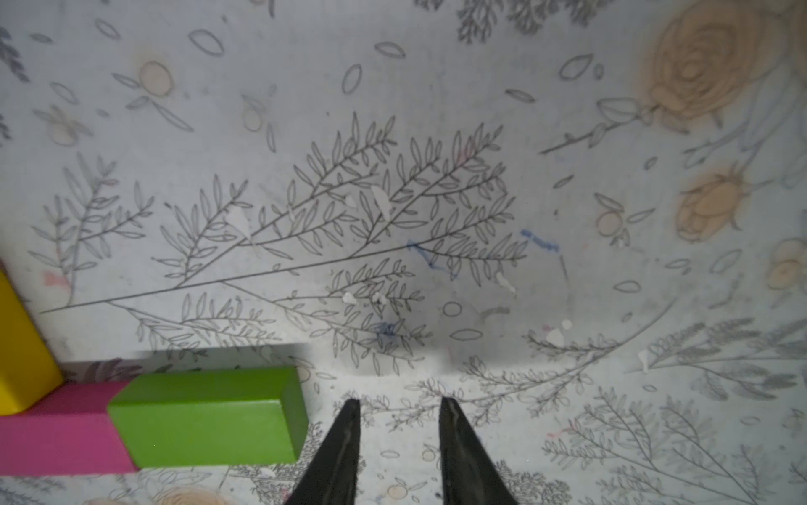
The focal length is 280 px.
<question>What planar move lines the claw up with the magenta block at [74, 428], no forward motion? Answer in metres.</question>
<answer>Pointing the fingers straight at the magenta block at [74, 428] calls for a shift of 0.115 meters left and 0.008 meters down.</answer>
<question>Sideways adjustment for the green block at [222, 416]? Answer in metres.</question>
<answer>The arm's lateral step to align the jaws with the green block at [222, 416] is 0.061 meters left.</answer>
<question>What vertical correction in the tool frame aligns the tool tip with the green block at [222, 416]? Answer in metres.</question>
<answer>According to the wrist camera, the green block at [222, 416] sits relative to the claw's center line at 0.002 meters down.</answer>
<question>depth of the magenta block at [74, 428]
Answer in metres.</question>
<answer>The image puts the magenta block at [74, 428] at a depth of 0.099 meters.</answer>
